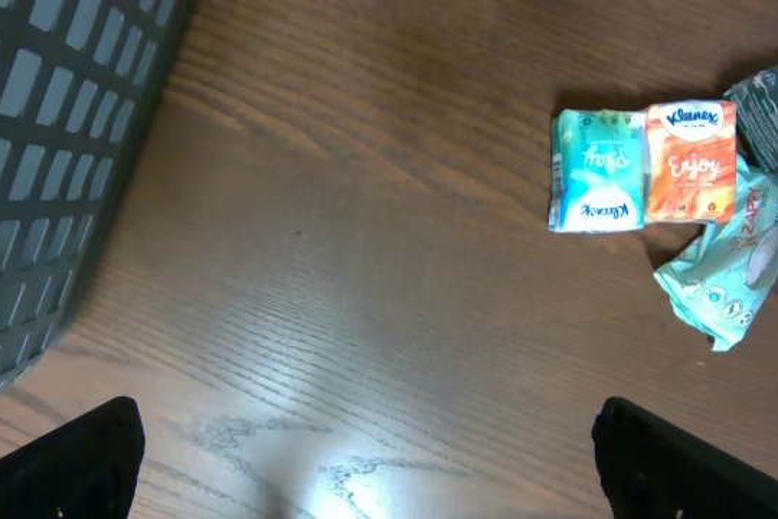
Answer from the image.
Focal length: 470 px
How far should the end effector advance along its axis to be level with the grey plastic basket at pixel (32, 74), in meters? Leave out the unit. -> 0.126
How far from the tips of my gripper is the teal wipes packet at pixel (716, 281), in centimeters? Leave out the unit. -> 28.7
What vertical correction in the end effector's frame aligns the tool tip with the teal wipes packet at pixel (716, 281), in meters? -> down by 0.064
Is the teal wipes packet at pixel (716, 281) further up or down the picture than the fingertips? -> up
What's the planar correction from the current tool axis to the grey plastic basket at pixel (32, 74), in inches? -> left by 5.2, then up by 2.3
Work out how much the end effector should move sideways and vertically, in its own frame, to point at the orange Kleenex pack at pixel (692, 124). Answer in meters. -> right by 0.199, then up by 0.023
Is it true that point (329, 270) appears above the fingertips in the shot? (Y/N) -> Y
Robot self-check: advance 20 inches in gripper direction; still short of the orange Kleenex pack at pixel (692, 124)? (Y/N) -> N
